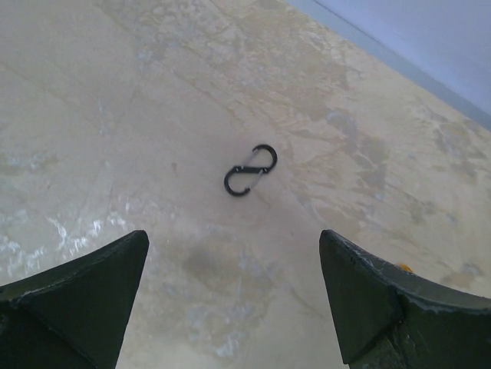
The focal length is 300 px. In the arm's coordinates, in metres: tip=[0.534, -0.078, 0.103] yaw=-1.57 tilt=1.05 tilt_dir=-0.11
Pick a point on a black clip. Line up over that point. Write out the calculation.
Black clip: at (242, 168)
Where the gripper would land: (216, 241)
Error right in the image ≈ 0.020 m
Error up in the image ≈ 0.057 m
Image right, in the arm's axes = (cos(yaw), sin(yaw)) = (cos(-1.57), sin(-1.57)) = (0.001, -1.000)
Image up, in the arm's axes = (-sin(yaw), cos(yaw)) = (1.000, 0.001)
Move = error right · image right + error up · image up = 0.020 · (0.001, -1.000) + 0.057 · (1.000, 0.001) = (0.057, -0.020) m
New position = tip + move = (0.534, -0.078) + (0.057, -0.020) = (0.591, -0.098) m
Length of the move = √(0.057² + (-0.020)²) = 0.060 m
Lined up before the move (within 0.02 m)? 0.060 ≥ 0.02, so no
